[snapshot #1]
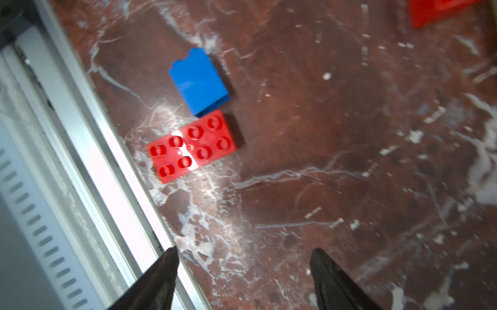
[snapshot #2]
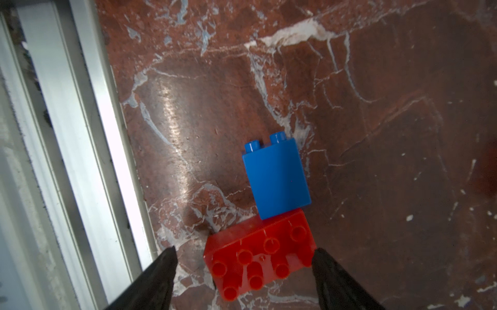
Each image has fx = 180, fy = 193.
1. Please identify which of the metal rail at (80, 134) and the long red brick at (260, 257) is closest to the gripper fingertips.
Pretty sure it's the long red brick.
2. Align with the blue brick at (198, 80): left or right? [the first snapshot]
Left!
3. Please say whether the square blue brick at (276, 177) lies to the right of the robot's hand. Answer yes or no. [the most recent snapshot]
yes
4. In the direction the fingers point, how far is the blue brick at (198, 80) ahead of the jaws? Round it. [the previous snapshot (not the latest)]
The blue brick at (198, 80): 8 cm.
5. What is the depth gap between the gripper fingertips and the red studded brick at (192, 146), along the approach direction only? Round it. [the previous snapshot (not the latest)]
6 cm in the pointing direction.
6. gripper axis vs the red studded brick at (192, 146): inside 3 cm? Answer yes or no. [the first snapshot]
no
